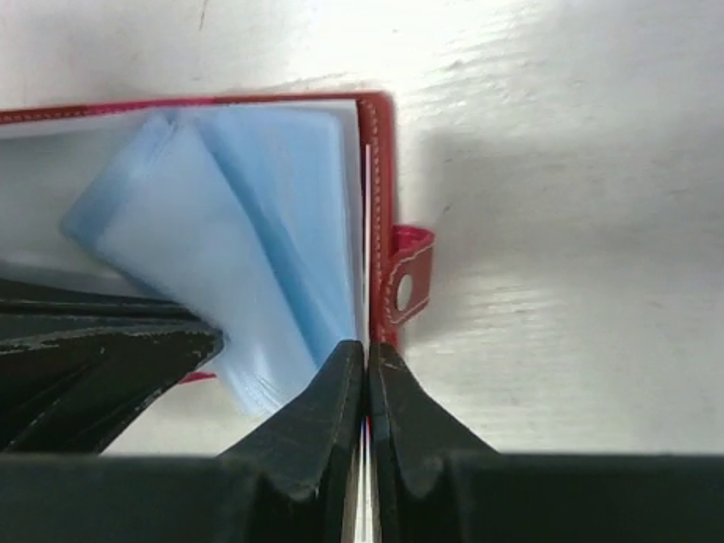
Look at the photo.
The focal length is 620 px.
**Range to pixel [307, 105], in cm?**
About 18.9 cm.

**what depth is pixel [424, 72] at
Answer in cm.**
Somewhere near 17.6 cm.

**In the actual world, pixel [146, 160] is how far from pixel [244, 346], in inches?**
Best guess: 2.7 in.

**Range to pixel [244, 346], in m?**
0.207 m or so.

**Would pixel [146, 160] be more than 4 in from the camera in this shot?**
yes

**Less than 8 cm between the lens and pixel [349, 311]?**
no

